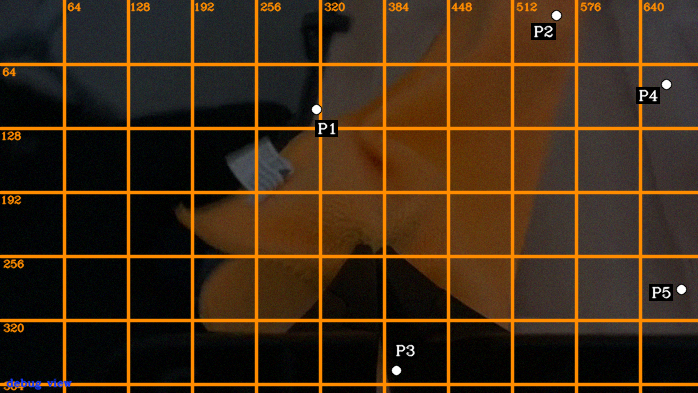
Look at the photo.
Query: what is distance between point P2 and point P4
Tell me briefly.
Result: Point P4 lies at a distance from point P2 of about 12.1 inches.
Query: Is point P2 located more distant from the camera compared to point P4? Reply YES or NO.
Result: NO
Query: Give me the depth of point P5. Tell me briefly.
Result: The estimated depth of point P5 from the camera is 11.2 inches.
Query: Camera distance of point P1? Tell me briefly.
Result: From where the picture was taken, point P1 is about 15.2 inches away.
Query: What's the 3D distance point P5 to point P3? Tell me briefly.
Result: Going straight from point P5 to point P3 covers 13.2 inches.
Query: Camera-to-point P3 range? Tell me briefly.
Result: In camera coordinates, point P3 has a depth of 3.1 inches.
